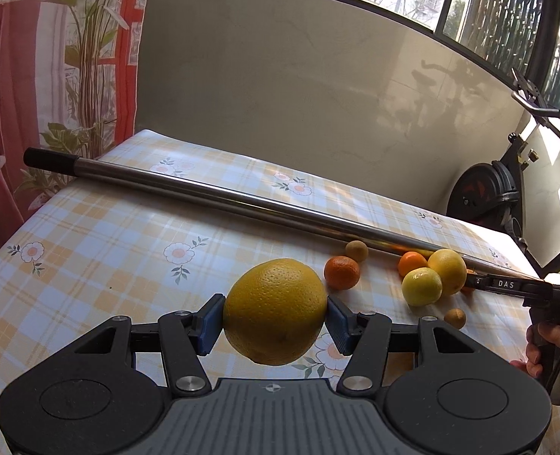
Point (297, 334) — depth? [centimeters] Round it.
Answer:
roughly 12 cm
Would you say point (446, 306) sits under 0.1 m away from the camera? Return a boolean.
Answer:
false
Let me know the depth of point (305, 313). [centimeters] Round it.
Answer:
roughly 12 cm
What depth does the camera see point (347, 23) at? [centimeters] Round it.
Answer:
roughly 105 cm
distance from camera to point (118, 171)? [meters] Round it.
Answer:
roughly 0.33 m
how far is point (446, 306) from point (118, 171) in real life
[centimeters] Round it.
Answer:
roughly 46 cm
